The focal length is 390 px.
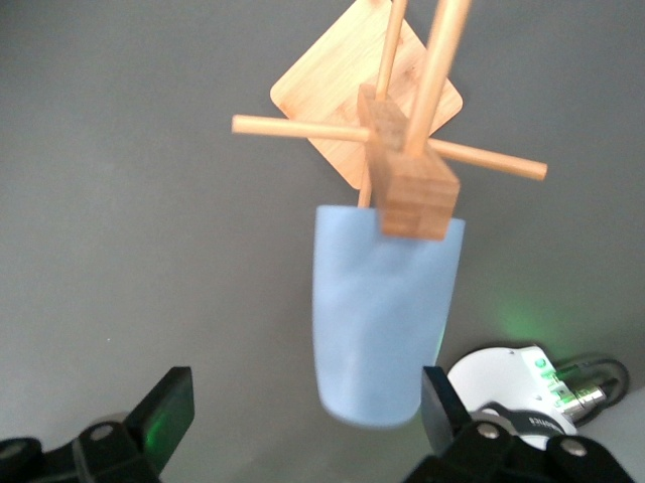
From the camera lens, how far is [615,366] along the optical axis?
0.577m

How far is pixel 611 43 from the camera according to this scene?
16.19 inches

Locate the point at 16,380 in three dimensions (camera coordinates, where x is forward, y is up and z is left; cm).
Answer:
(68.1, -24.3, 54.4)

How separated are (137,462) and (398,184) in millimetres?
113

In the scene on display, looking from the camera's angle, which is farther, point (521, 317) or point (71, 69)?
point (521, 317)

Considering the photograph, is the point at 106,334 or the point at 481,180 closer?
the point at 481,180

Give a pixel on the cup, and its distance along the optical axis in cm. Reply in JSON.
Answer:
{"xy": [378, 322], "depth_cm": 19.8}

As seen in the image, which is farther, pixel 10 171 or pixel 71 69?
pixel 10 171

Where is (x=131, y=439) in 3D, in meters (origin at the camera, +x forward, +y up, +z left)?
(0.104, -0.053, 0.052)

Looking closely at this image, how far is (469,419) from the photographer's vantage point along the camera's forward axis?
115mm

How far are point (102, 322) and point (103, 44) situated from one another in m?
0.406

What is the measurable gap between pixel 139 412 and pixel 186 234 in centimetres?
44.4

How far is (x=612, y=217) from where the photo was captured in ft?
1.631

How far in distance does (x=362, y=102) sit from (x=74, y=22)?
337 millimetres

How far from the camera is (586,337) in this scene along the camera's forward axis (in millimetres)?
581

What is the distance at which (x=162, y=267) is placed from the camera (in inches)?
22.10

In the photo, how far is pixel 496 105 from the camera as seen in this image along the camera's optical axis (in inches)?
17.45

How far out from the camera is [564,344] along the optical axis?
1.932 ft
